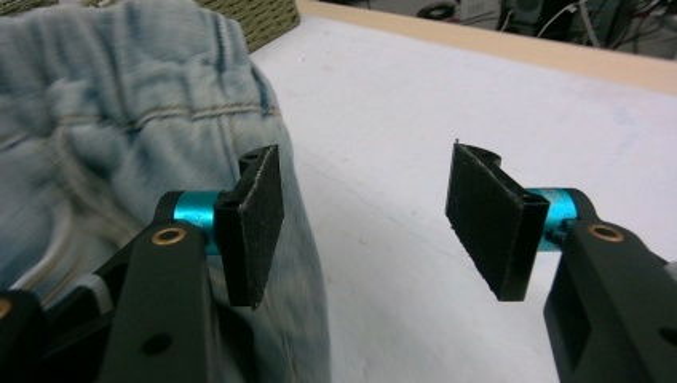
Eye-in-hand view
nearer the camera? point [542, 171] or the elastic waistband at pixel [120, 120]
The elastic waistband at pixel [120, 120].
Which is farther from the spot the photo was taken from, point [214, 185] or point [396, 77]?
Point [396, 77].
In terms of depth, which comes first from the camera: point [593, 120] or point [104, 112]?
Point [104, 112].
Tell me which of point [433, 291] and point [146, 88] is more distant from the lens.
Point [433, 291].
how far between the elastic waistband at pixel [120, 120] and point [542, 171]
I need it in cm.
23.7 centimeters.
